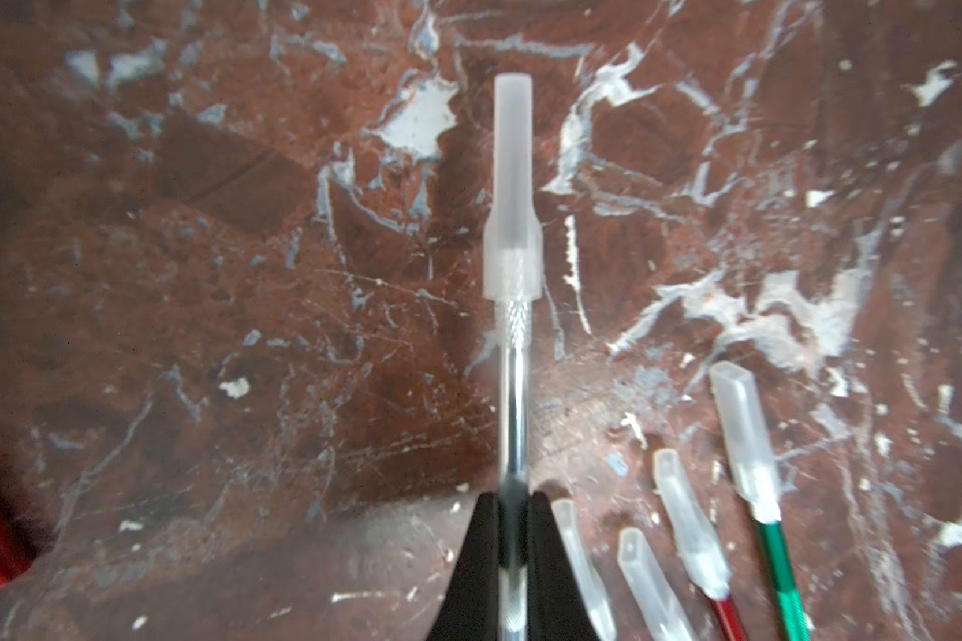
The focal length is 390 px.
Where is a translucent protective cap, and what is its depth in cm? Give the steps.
Pixel: (693, 531)
Endpoints: (661, 449), (718, 599)
Apparent span = √((718 - 661)² + (599 - 449)²) = 160 px
Physical span ≈ 4.8 cm
Distance from the camera = focal length × physical span / apparent span = 390 × 4.8 / 160 = 11.7 cm
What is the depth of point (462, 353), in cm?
10.6
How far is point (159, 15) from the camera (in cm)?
8.5
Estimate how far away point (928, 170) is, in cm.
12.5
